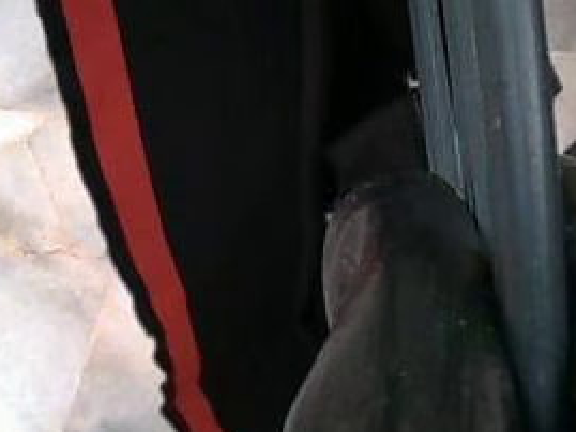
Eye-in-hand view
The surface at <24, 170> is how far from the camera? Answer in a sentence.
The surface at <24, 170> lies at roughly 1.045 m from the camera.
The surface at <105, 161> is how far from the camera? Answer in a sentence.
The surface at <105, 161> lies at roughly 0.254 m from the camera.
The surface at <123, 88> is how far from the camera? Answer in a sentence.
The surface at <123, 88> lies at roughly 0.228 m from the camera.
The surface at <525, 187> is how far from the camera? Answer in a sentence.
The surface at <525, 187> lies at roughly 0.065 m from the camera.
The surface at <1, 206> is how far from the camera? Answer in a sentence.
The surface at <1, 206> lies at roughly 1.017 m from the camera.
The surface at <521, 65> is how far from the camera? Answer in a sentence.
The surface at <521, 65> lies at roughly 0.066 m from the camera.
